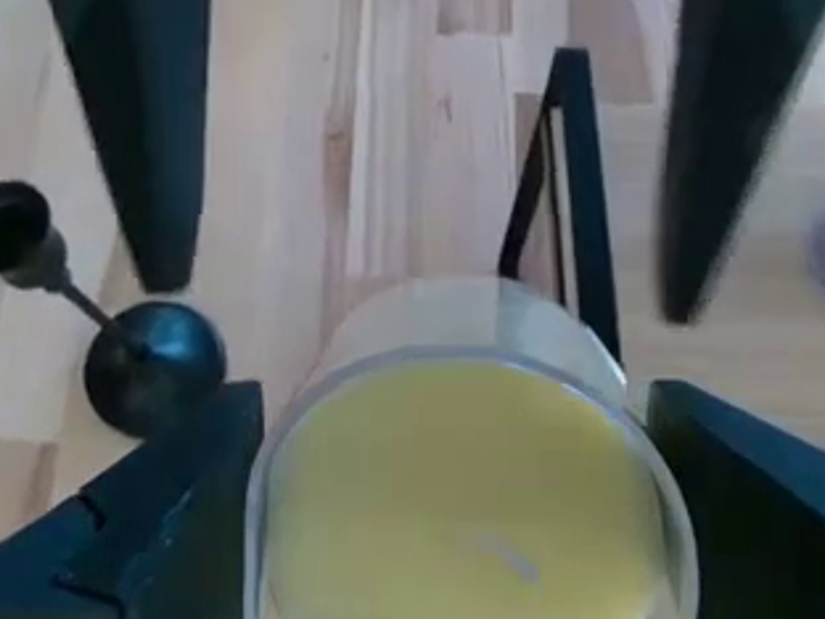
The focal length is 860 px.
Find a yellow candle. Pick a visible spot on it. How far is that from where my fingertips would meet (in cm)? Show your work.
Where the fingertips would meet: at (469, 412), depth ≈ 10.9 cm
Yellow candle: at (461, 546), depth ≈ 9.2 cm
Forward = object depth - fingertip depth = 9.2 - 10.9 = -1.7 cm
Right of the fingertips ≈ -0.3 cm
Down from the fingertips ≈ 1.1 cm
Total distance = sqrt(forward^2 + right^2 + down^2) = sqrt((-1.7)^2 + (-0.3)^2 + 1.1^2) = 2.0 cm
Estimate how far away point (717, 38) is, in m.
0.111
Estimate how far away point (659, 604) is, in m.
0.092
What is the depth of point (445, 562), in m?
0.092
